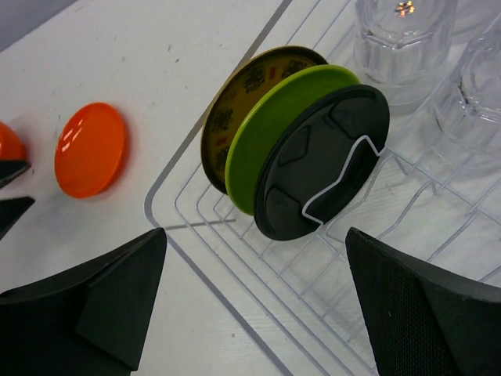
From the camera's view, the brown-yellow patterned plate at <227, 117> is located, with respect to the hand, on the left.
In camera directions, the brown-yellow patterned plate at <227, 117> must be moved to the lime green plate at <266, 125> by 3 centimetres to the right, 1 centimetre down and 4 centimetres back.
